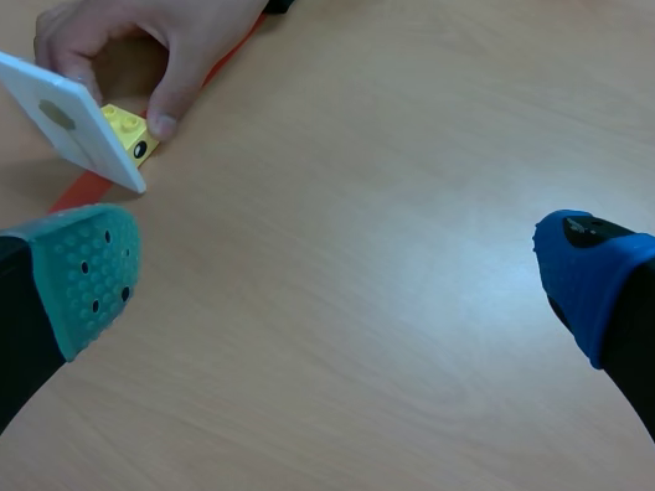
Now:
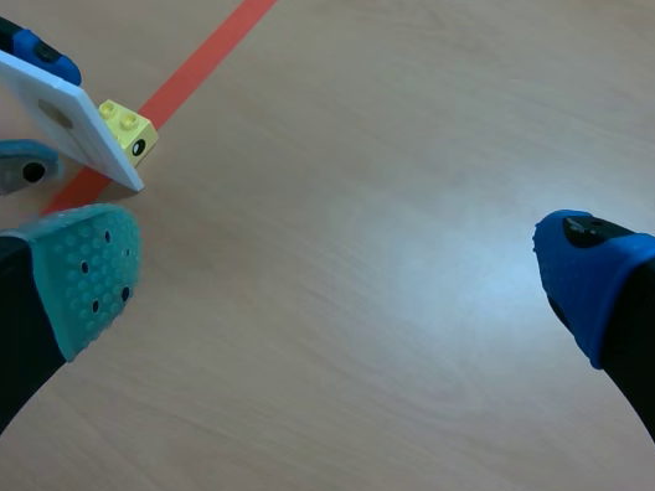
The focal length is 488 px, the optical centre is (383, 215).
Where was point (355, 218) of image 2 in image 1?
[356, 221]
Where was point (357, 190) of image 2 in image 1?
[358, 193]
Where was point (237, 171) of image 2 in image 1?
[238, 174]
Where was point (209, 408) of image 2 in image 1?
[210, 410]
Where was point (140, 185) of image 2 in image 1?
[143, 187]
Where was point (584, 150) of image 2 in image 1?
[584, 153]
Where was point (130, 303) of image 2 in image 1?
[131, 304]
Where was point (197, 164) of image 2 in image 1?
[199, 167]
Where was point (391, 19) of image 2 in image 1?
[391, 23]
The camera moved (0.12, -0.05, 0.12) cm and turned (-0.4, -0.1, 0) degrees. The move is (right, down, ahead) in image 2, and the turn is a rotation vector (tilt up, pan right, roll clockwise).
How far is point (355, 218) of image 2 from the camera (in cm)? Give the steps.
Same point in image 1: (356, 221)
Lens distortion: small
With the camera's turn undone = (356, 221) rotated by (0.4, 0.1, 0) degrees = (357, 218)
Disparity in x = 357 - 355 = 2 px, too small to triangulate
Depth ~ 30.7 cm
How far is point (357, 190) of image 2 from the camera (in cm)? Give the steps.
Same point in image 1: (358, 193)
Lens distortion: small
With the camera's turn undone = (358, 193) rotated by (0.4, 0.1, 0) degrees = (359, 190)
Disparity in x = 359 - 357 = 2 px, too small to triangulate
Depth ~ 31.5 cm
